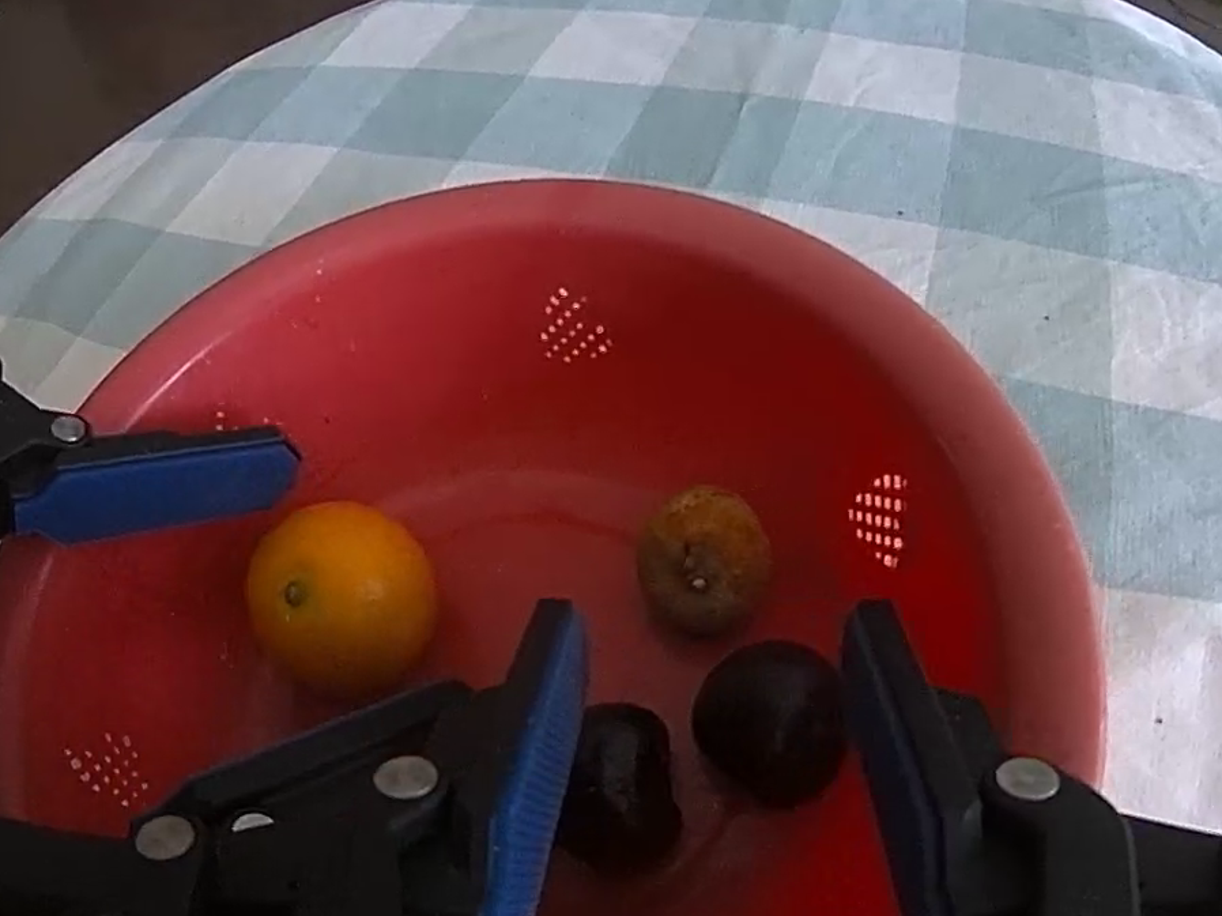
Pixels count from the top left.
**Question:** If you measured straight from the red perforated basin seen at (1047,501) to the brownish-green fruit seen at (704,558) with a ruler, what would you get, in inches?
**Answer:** 2.5 inches.

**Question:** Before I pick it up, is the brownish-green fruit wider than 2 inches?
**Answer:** Nope.

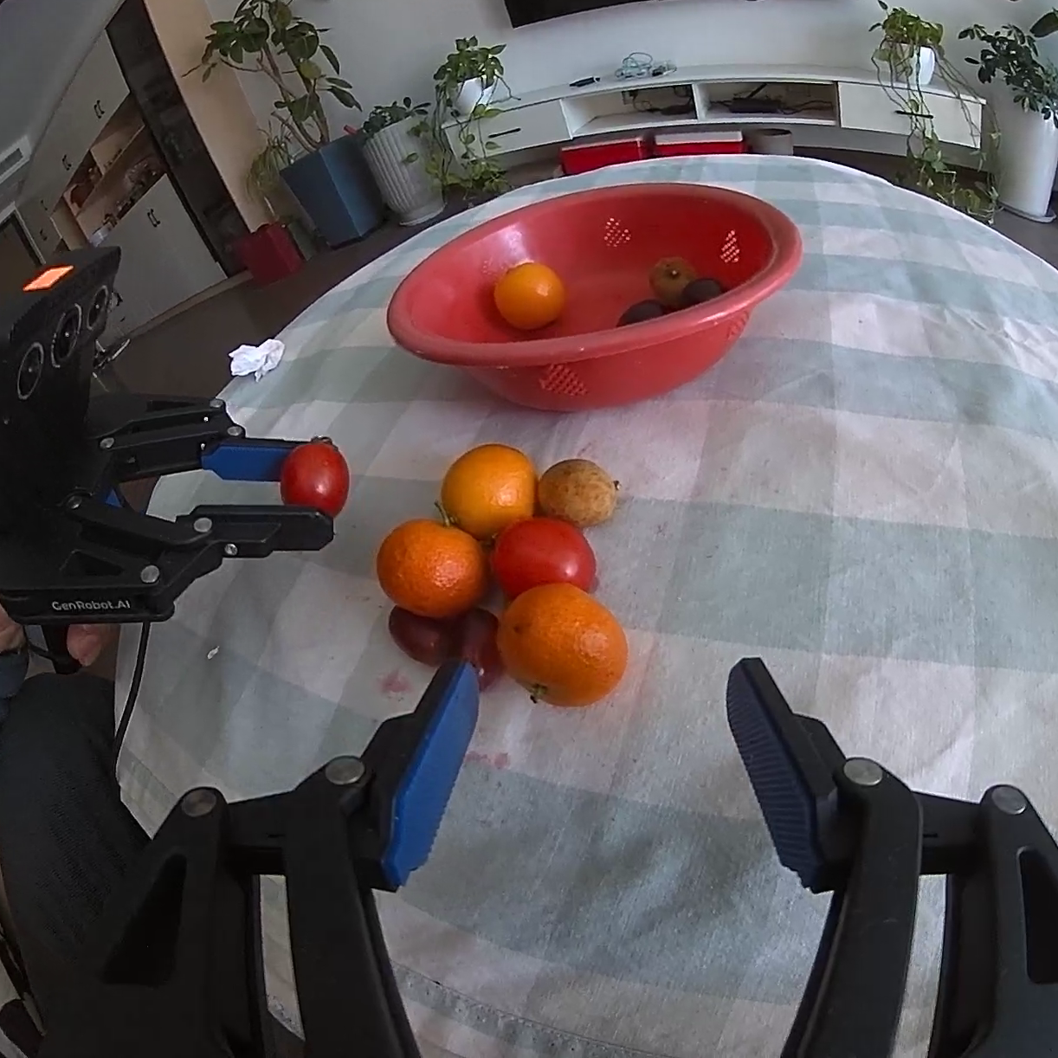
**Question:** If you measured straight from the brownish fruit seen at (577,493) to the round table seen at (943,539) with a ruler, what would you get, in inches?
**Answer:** 5.2 inches.

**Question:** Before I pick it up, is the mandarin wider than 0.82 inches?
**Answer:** Yep.

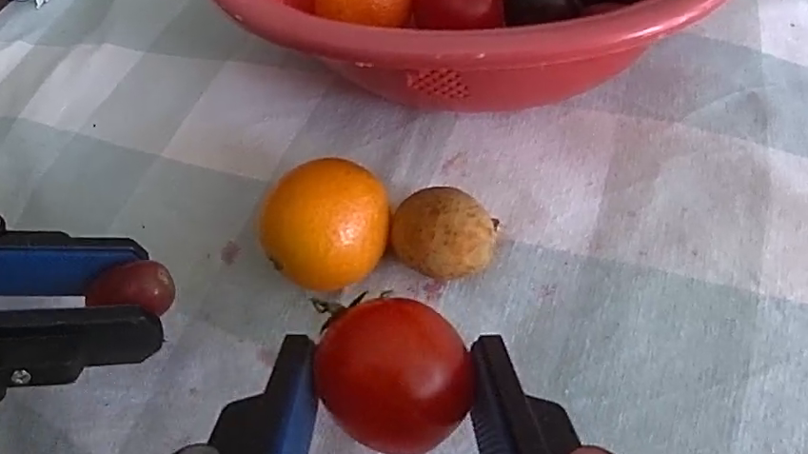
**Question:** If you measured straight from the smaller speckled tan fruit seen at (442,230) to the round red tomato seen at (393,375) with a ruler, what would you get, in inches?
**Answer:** 2.1 inches.

